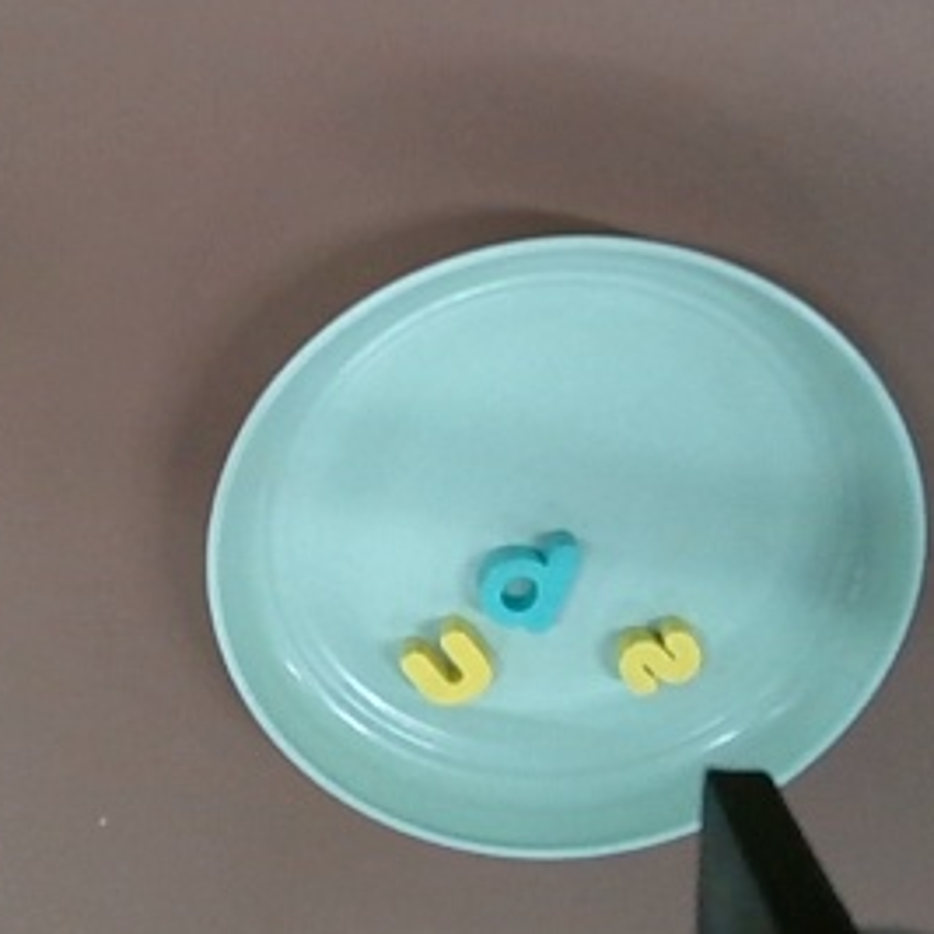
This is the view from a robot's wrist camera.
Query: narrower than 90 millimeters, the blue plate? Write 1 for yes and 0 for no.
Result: 0
